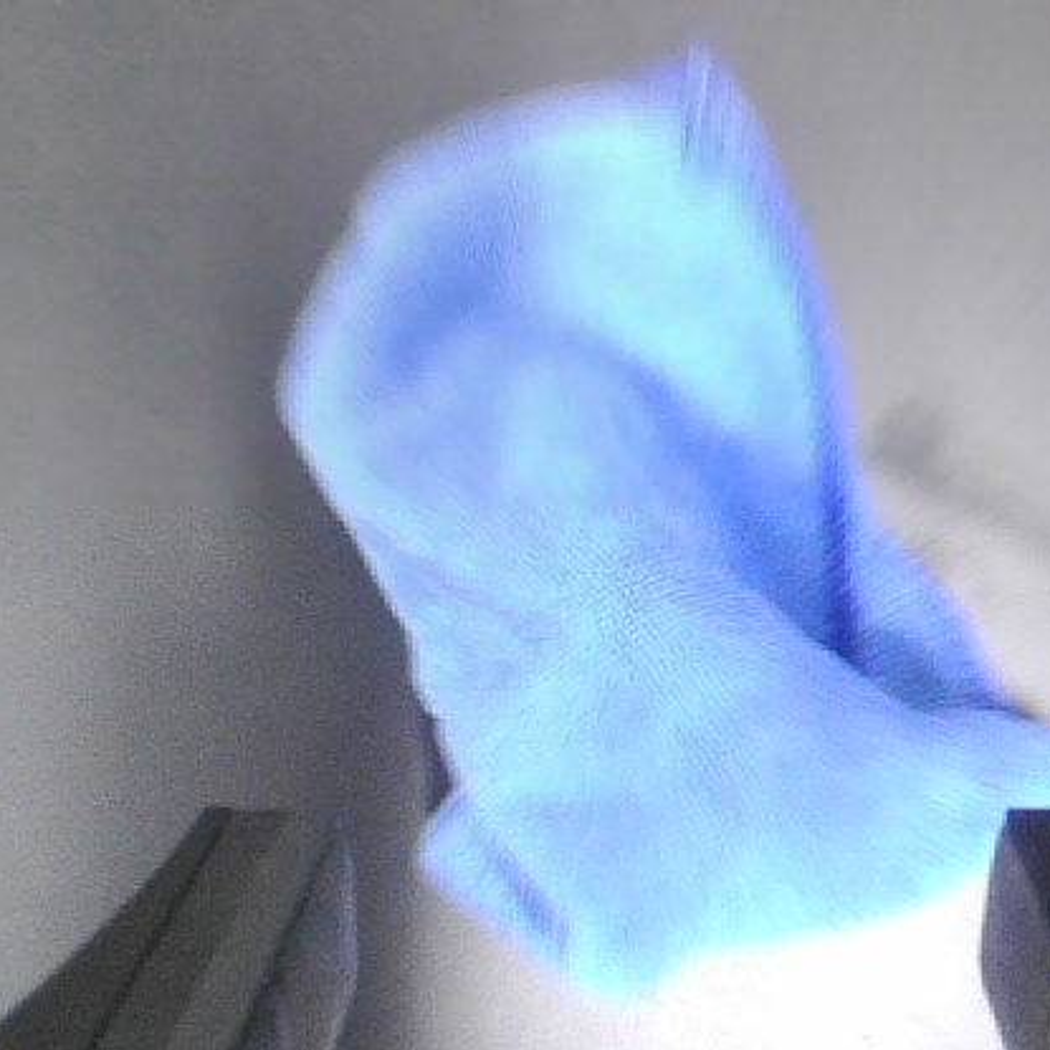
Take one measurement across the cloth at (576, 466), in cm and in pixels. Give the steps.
Actual size ≈ 16.0 cm
Opposite edges: (410, 150), (820, 929)
Size in pixels = √((820 − 410)² + (929 − 150)²) = 880 px
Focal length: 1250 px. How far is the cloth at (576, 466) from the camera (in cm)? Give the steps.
Distance = focal length × actual size ÷ size in pixels = 1250 × 16.0 ÷ 880 = 22.7 cm
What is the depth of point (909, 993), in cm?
24.1
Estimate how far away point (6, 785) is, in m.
0.232
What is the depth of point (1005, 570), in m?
0.234
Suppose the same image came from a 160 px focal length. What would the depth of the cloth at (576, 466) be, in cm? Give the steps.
Distance = focal length × actual size ÷ size in pixels = 160 × 16.0 ÷ 880 = 2.9 cm
